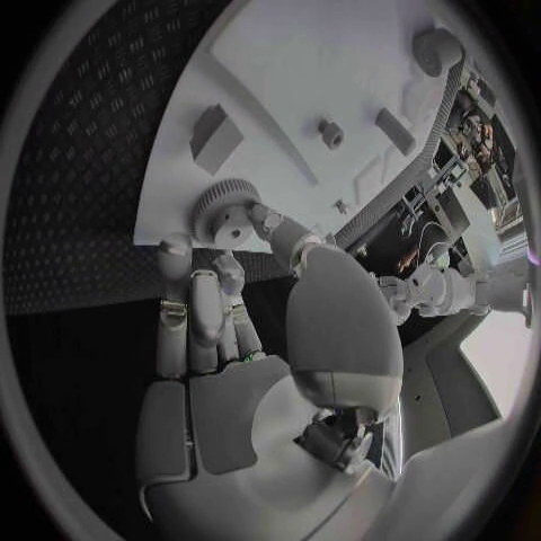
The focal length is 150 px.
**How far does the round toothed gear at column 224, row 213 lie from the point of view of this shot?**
108 mm

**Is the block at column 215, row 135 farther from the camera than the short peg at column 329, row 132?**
no

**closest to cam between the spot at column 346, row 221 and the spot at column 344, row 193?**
the spot at column 344, row 193

